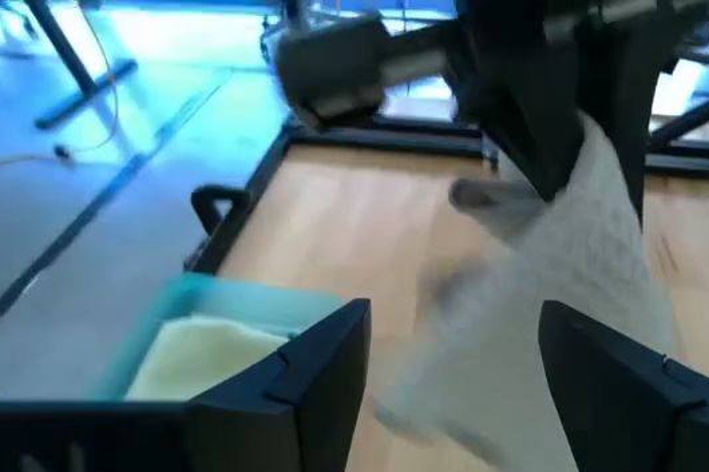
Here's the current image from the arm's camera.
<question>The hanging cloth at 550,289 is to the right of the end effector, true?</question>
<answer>yes</answer>
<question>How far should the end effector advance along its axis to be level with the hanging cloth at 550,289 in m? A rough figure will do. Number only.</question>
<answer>0.03</answer>
